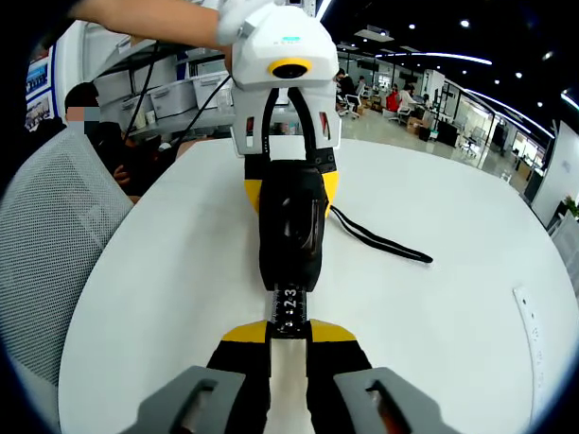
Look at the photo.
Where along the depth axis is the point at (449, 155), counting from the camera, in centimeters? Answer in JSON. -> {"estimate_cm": 285.7}
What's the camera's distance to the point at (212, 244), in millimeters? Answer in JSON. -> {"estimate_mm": 198}
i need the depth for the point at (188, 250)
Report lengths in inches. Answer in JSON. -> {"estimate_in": 7.5}
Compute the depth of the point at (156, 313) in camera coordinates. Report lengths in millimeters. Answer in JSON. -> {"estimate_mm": 133}
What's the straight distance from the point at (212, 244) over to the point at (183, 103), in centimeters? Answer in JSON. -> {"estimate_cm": 127.9}
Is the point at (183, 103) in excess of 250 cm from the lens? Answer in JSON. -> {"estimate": false}
